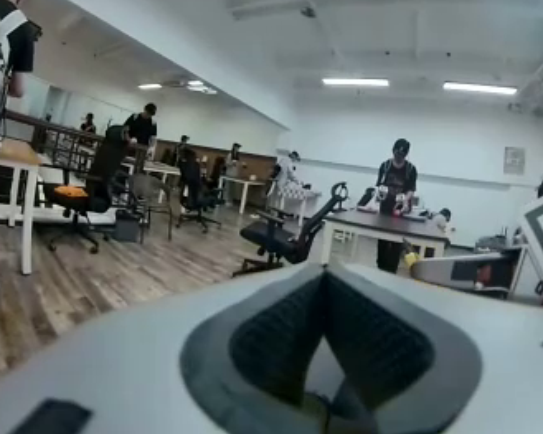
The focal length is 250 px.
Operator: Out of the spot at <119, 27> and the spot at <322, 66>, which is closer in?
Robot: The spot at <119, 27>.
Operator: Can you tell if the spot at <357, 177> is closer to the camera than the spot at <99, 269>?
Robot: No.
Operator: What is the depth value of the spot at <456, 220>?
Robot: 4.12 meters.
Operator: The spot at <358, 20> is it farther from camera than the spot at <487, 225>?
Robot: No.
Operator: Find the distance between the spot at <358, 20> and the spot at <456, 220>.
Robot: 4.10 meters.
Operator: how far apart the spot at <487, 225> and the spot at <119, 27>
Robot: 6.53 meters.
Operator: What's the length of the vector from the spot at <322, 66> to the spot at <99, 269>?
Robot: 4.48 meters.
